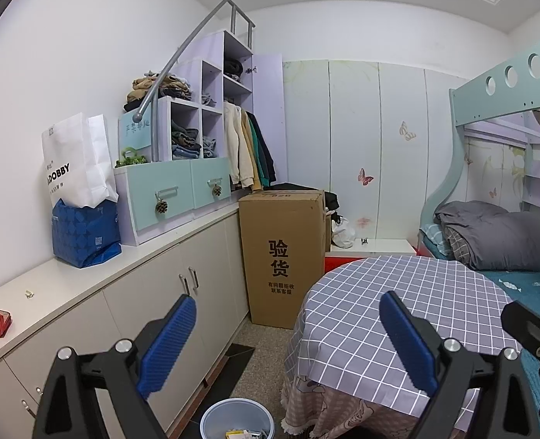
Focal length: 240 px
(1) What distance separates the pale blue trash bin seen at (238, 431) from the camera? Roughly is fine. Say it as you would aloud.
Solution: two feet
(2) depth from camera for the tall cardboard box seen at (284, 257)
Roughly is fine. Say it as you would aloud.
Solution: four feet
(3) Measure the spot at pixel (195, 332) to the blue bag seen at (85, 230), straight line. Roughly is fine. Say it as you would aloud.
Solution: two feet
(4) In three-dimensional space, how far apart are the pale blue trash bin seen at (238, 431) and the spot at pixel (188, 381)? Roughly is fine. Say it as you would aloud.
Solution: one foot
